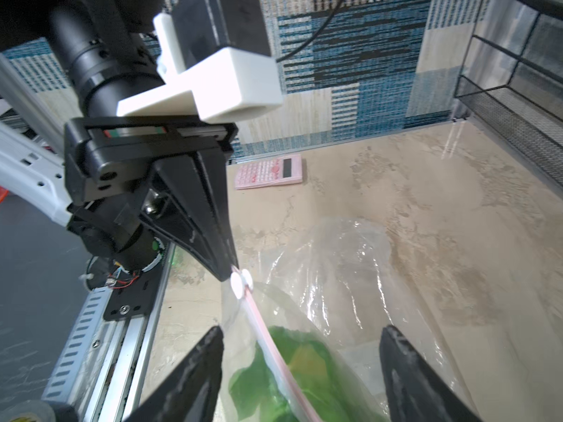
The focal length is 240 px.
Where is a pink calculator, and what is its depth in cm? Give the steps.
Location: (271, 171)
Edges: (236, 175), (302, 167)
Apparent size = √((302 − 236)² + (175 − 167)²) = 66 px
Actual size ≈ 15.7 cm
Distance = focal length × actual size / apparent size = 240 × 15.7 / 66 = 57.1 cm
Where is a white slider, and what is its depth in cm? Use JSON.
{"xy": [240, 283], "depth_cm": 15.3}
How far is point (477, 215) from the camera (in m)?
0.420
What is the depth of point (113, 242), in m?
0.335
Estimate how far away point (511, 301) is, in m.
0.326
